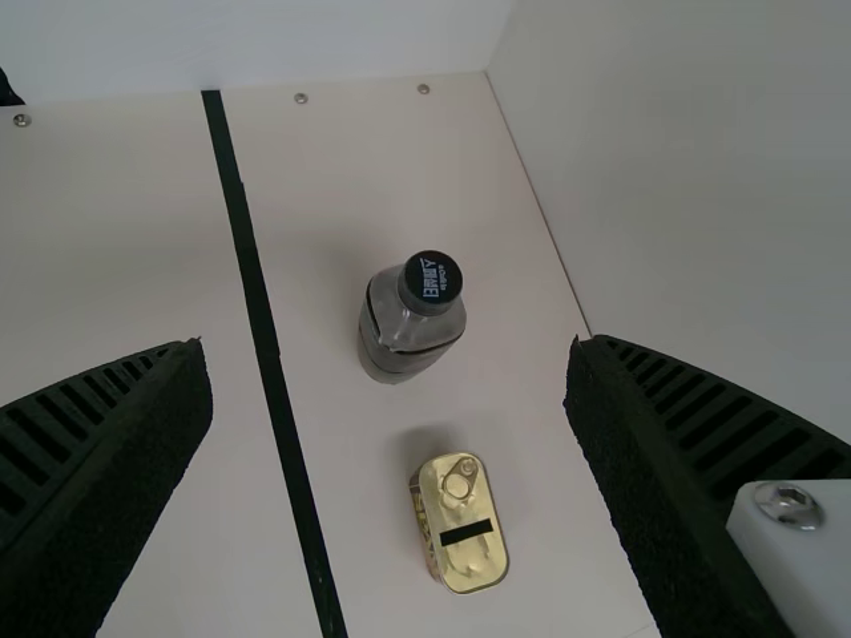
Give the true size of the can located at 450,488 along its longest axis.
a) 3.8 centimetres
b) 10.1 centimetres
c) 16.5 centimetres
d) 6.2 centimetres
b
